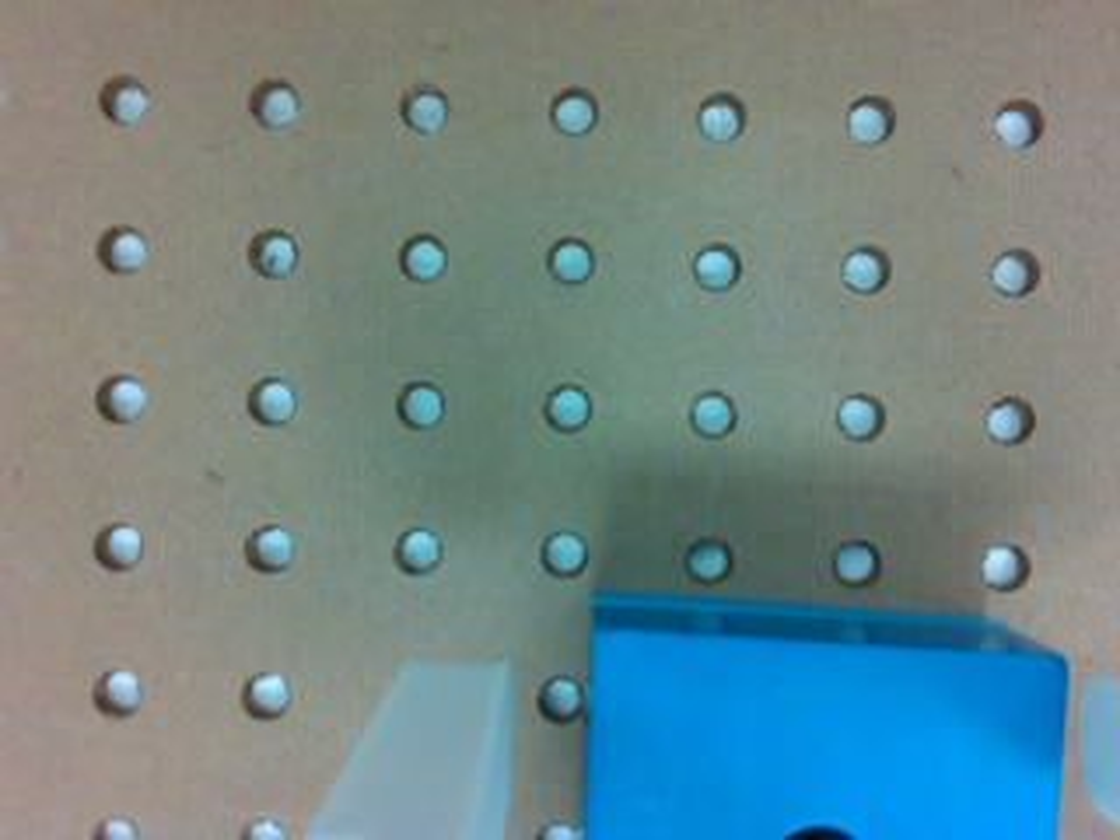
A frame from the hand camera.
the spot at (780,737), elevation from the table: 1.2 in
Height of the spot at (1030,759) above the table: 1.3 in
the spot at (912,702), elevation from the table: 1.2 in
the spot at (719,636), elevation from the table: 1.2 in
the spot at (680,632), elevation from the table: 1.1 in
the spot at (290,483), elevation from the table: 0.0 in
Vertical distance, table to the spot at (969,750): 1.3 in
